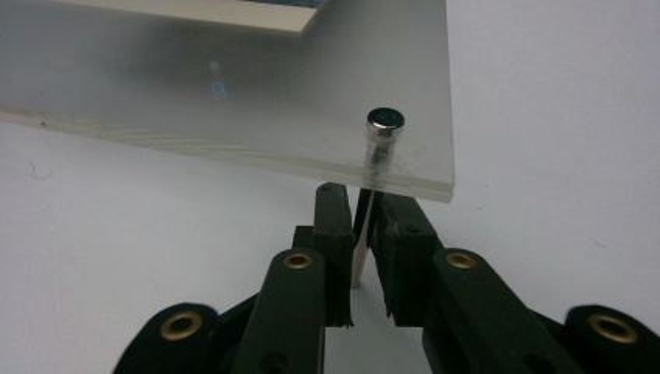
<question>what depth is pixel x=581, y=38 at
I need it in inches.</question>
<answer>8.0 inches</answer>
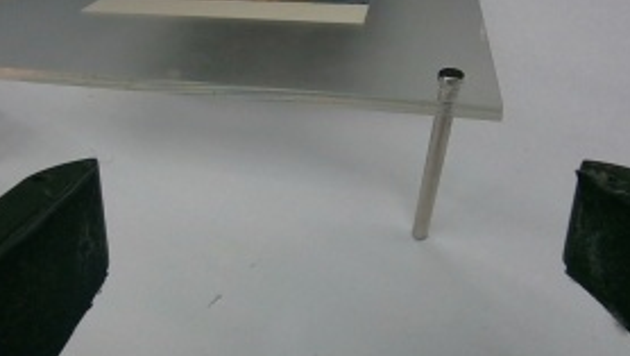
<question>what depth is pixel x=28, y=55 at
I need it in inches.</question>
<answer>7.0 inches</answer>
